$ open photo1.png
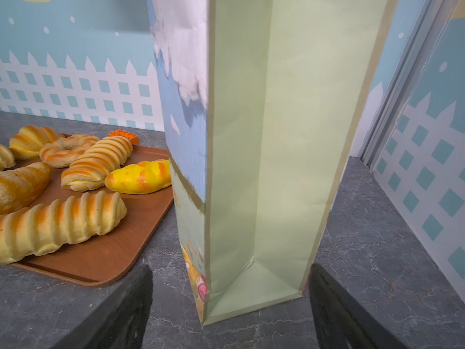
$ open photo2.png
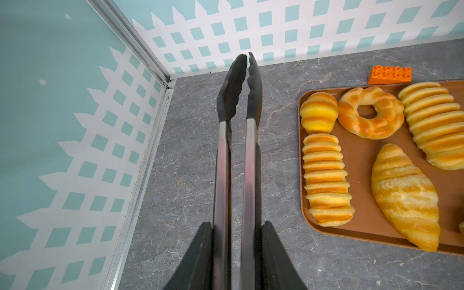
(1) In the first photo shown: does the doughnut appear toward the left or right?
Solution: left
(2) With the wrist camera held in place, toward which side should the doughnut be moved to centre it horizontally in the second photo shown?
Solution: left
